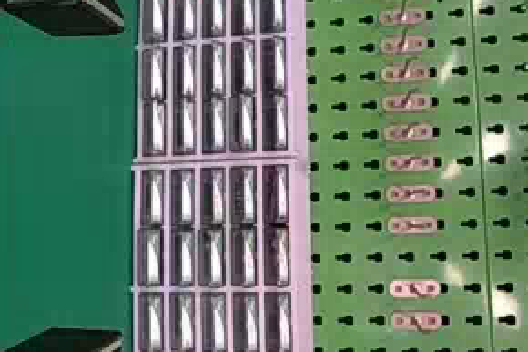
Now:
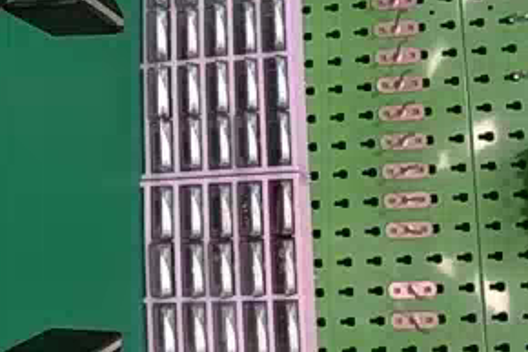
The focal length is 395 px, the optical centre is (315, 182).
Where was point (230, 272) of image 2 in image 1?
[220, 261]
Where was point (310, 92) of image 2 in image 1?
[312, 80]
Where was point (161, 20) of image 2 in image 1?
[157, 0]
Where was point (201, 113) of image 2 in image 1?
[195, 96]
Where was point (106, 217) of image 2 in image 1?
[91, 198]
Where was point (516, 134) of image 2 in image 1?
[526, 126]
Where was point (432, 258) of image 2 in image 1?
[436, 255]
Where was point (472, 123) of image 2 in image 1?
[480, 114]
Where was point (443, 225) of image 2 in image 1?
[448, 220]
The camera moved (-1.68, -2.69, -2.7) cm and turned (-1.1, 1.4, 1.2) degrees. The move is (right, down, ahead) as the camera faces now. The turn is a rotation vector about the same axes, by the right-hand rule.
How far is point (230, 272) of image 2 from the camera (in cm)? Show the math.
Same point in image 1: (220, 261)
Lens distortion: small
Without the rotation = (220, 261) rotated by (1.1, -1.4, -1.2) degrees = (212, 256)
Disparity in x = 212 - 230 = -18 px
Pixels from centre = 212 - 315 = -103 px
Depth = (focal length * move right - pixels from centre * move ahead) / disparity = (395 * (-1.68) - (-103) * (-2.7)) / (-18) = (-663.6 - 278.1) / (-18) = -941.7 / (-18) = 52.3 cm
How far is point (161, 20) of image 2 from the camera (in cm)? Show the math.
Same point in image 1: (157, 0)
Lens distortion: small
Without the rotation = (157, 0) rotated by (1.1, -1.4, -1.2) degrees = (140, -8)
Disparity in y = -8 - 20 = -28 px
Pixels from centre = -8 - 182 = -190 px
Depth = (focal length * move down - pixels from centre * move ahead) / disparity = (395 * (-2.69) - (-190) * (-2.7)) / (-28) = (-1062.55 - 513) / (-28) = -1575.55 / (-28) = 56.3 cm
